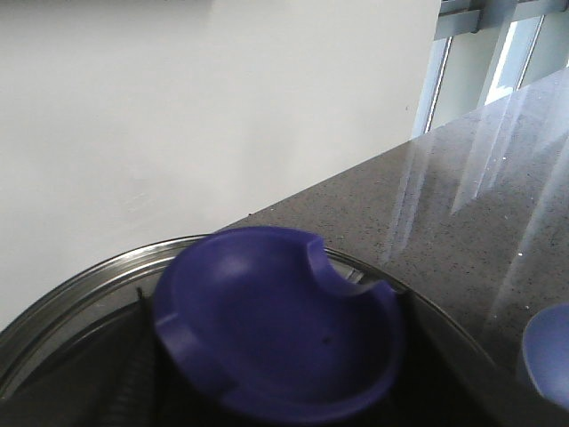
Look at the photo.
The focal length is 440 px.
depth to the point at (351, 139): 615 millimetres
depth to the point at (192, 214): 468 millimetres
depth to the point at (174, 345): 88 millimetres
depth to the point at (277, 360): 95 millimetres
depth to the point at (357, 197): 578 millimetres
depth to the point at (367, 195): 586 millimetres
